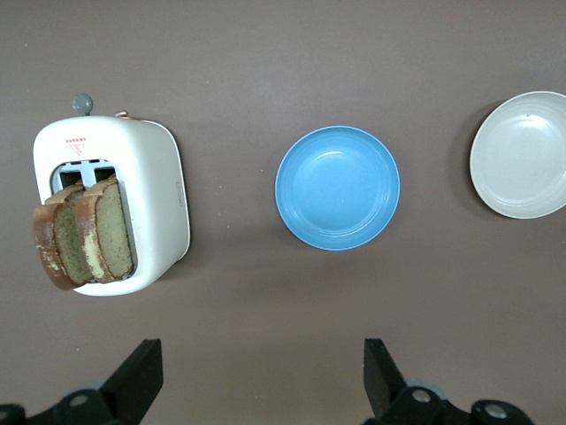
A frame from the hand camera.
which way to nudge the arm for the slice located at column 57, row 243, left or right Answer: Left
Need the vertical delta between the gripper's pointing axis and the slice located at column 57, row 243 in tool coordinates. No need to be exact. Answer: 2 cm up
left/right + up/down from the tool axis to the blue plate located at column 337, row 181
No need to be exact. Answer: 9 cm to the right and 8 cm up
How far away along the pointing direction is the slice located at column 57, row 243 from the gripper fingertips? No need to be exact. Answer: Approximately 19 cm
How far is it, along the gripper's heading, from the fingertips to the blue plate located at column 337, row 181? No need to be exact. Answer: Approximately 41 cm
